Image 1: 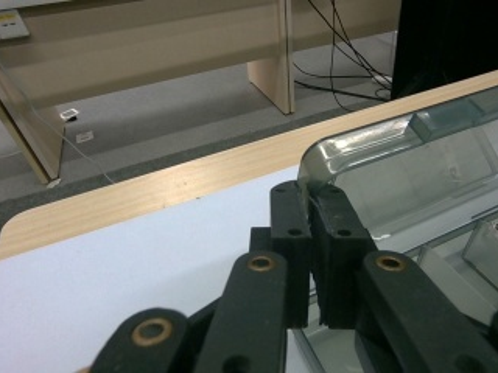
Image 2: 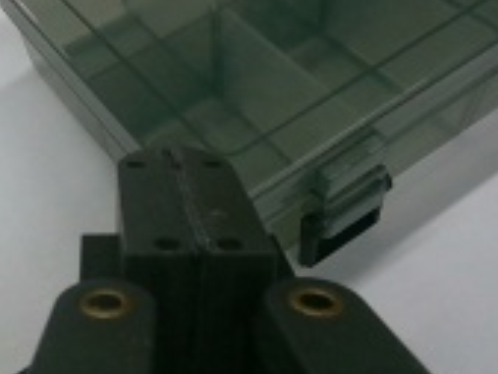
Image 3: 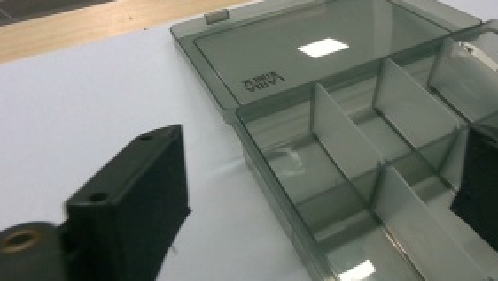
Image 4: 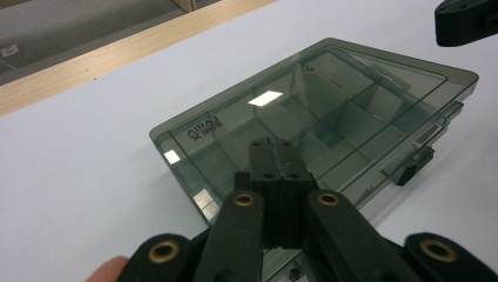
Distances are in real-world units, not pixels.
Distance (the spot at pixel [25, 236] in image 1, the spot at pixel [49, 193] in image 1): 133 cm
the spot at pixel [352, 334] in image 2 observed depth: 7 cm
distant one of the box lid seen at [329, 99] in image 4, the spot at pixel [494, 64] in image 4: The spot at pixel [494, 64] in image 4
